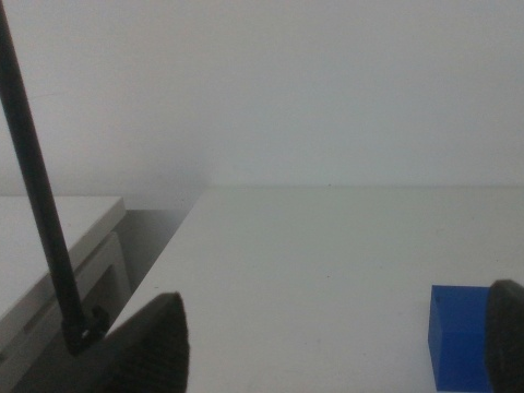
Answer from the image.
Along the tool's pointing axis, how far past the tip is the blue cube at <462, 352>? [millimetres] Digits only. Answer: 153
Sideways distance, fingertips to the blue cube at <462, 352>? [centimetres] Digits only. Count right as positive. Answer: 8.2
